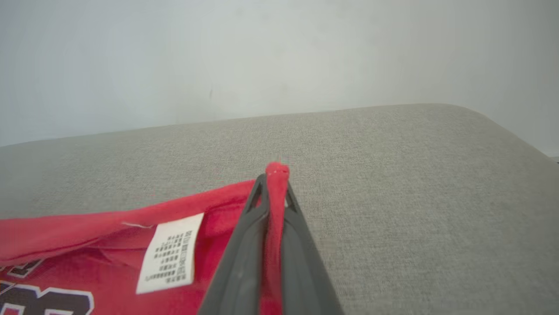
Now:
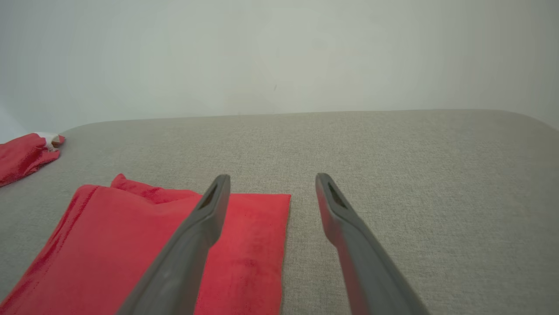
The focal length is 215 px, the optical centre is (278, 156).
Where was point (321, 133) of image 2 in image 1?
[238, 143]
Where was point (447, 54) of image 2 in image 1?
[382, 48]
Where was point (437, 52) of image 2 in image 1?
[371, 47]
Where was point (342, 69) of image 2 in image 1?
[278, 69]
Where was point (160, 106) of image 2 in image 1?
[84, 120]
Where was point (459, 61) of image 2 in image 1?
[395, 54]
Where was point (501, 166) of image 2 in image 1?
[425, 169]
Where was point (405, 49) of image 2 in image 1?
[339, 44]
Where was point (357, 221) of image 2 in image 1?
on the gripper
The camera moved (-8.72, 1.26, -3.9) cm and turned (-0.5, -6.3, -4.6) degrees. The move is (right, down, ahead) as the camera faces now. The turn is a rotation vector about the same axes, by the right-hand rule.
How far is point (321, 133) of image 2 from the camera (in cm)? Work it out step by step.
Same point in image 1: (238, 143)
Lens distortion: small
With the camera's turn undone = (238, 143) rotated by (0.5, 6.3, 4.6) degrees = (263, 139)
Parallax in x = 263 - 321 = -58 px
Pixels from centre = 263 - 278 = -15 px
Depth = (focal length * move right - pixels from centre * move ahead) / parallax = (215 * (-8.72) - (-15) * (-3.9)) / (-58) = (-1874.8 - 58.5) / (-58) = -1933.3 / (-58) = 33.3 cm
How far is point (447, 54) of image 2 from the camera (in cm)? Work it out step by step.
Same point in image 1: (382, 48)
Lens distortion: too large to triangulate
Estimated depth ~ 46.1 cm
